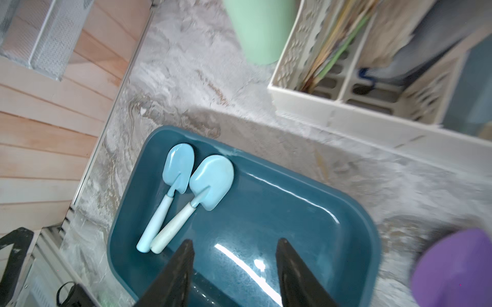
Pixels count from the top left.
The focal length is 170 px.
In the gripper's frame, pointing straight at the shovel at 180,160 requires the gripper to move down.
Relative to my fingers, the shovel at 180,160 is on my left.
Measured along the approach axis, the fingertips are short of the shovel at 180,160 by 22.7 cm.
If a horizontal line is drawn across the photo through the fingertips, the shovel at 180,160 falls above it.
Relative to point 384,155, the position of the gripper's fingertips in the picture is lower.
